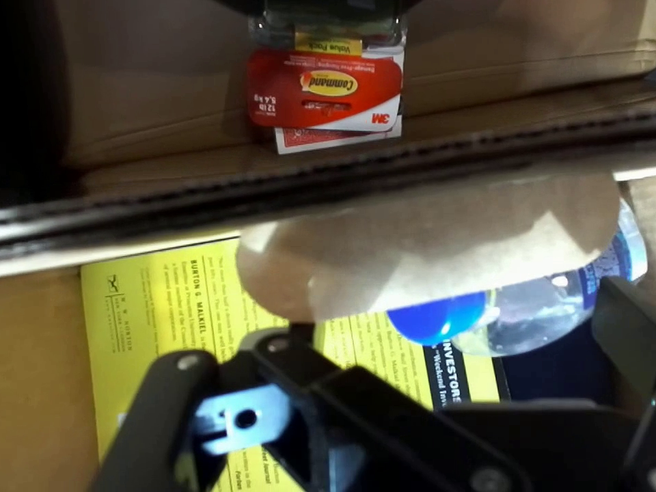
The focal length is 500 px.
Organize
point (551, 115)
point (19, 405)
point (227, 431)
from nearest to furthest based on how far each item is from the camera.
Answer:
point (227, 431) < point (19, 405) < point (551, 115)

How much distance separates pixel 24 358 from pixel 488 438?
229mm

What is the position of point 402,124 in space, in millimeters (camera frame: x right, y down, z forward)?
(57, -92, 378)

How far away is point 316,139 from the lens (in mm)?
352

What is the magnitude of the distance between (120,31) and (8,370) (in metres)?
0.207

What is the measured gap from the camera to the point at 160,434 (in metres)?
0.089

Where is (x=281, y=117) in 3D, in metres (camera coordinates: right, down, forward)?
(-0.029, -0.082, 0.326)

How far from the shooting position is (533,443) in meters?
0.085

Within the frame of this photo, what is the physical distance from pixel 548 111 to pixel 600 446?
1.162 feet

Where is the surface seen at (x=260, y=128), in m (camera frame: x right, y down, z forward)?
(-0.047, -0.082, 0.354)

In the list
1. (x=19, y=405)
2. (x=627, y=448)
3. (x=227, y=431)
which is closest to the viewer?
(x=627, y=448)

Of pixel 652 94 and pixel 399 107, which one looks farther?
pixel 652 94

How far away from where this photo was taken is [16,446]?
22.4cm

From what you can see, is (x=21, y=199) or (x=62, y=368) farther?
(x=21, y=199)

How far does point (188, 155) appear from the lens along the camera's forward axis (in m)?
0.356

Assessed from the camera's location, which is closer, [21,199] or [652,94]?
[21,199]

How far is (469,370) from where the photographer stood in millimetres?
283

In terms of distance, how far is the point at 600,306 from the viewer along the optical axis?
0.503ft

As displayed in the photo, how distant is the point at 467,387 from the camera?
0.925 feet

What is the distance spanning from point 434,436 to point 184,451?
4.2 centimetres

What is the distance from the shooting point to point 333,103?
1.077 feet

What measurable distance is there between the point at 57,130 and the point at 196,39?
0.357 ft

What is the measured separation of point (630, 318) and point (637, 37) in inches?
13.99
